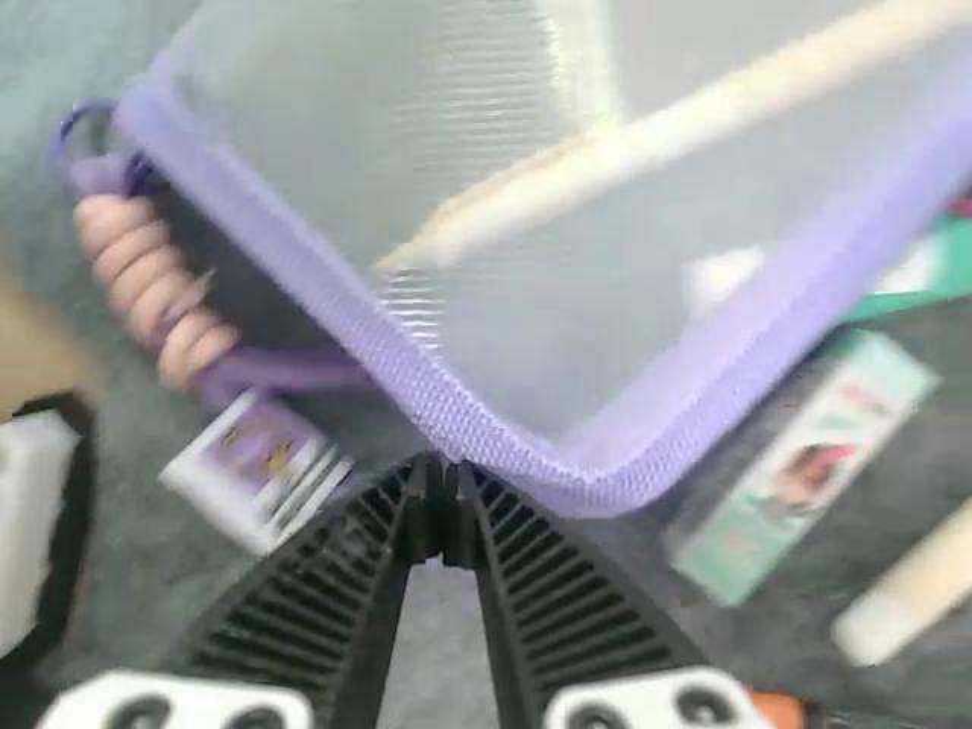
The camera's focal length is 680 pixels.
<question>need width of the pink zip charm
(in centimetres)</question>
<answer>~2.0 centimeters</answer>
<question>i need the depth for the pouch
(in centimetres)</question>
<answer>~15.3 centimeters</answer>
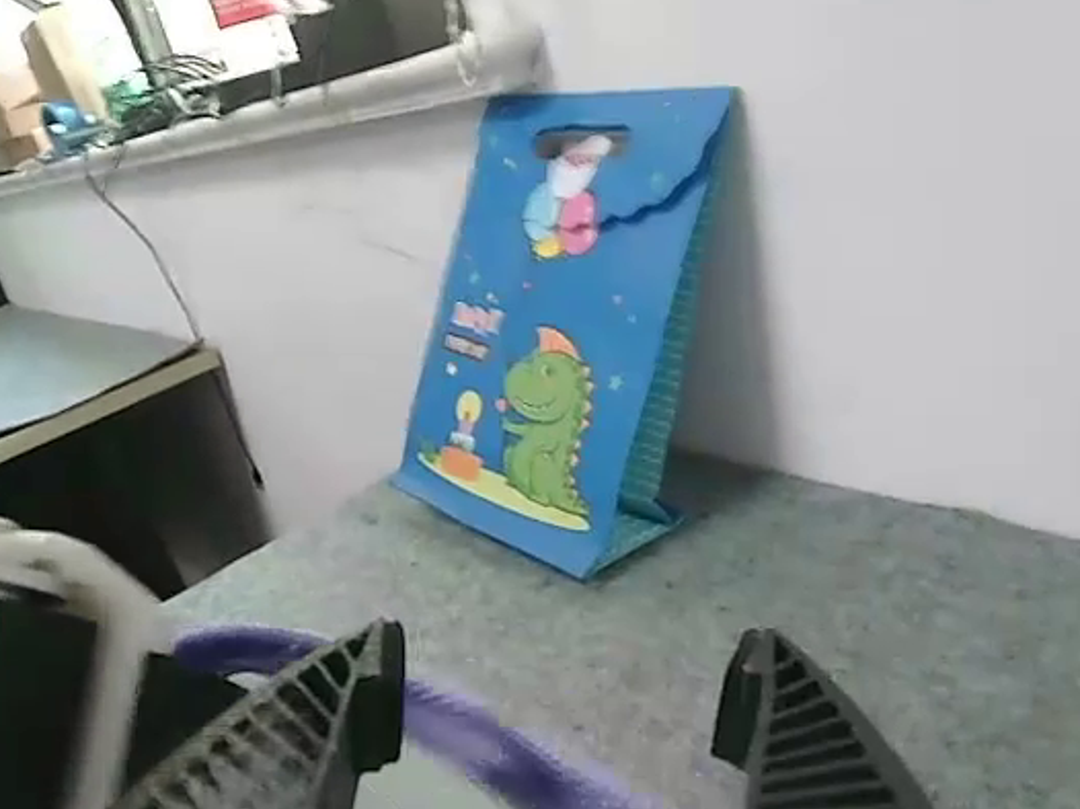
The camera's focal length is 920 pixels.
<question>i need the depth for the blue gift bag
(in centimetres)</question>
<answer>~52.0 centimeters</answer>
